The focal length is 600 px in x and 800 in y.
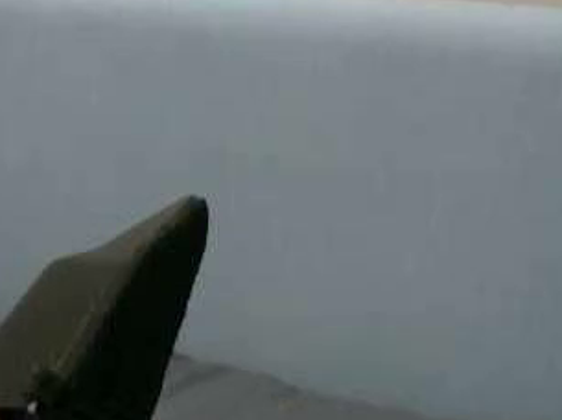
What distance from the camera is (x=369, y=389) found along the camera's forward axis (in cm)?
72.2

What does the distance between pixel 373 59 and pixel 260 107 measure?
0.469 feet

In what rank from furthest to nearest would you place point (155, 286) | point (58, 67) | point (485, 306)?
point (58, 67)
point (485, 306)
point (155, 286)

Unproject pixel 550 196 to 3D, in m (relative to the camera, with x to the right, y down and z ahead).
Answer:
(0.298, -0.012, 0.625)

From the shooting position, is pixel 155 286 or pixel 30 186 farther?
pixel 30 186

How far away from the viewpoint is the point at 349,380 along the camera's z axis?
0.730 m

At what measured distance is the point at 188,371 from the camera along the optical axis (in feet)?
2.408

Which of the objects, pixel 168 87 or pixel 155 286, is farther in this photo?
pixel 168 87

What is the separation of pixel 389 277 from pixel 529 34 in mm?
262

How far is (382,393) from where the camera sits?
716 mm

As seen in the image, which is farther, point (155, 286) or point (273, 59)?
point (273, 59)

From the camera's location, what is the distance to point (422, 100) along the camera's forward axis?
0.666 metres

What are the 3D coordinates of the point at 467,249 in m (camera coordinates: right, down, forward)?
(0.213, 0.034, 0.663)

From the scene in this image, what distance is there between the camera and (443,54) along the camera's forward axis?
65.3 cm

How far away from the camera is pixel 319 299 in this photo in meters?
0.732

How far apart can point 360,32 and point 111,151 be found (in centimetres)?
34.0

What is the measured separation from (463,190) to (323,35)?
8.30 inches

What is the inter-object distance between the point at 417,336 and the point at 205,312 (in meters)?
0.272

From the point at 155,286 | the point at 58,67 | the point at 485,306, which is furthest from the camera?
the point at 58,67

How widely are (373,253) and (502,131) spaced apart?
0.601ft

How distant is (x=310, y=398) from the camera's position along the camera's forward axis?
27.12 inches

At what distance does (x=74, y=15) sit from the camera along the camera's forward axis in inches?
31.79

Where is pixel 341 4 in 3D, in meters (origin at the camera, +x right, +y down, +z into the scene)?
(0.074, -0.182, 0.711)
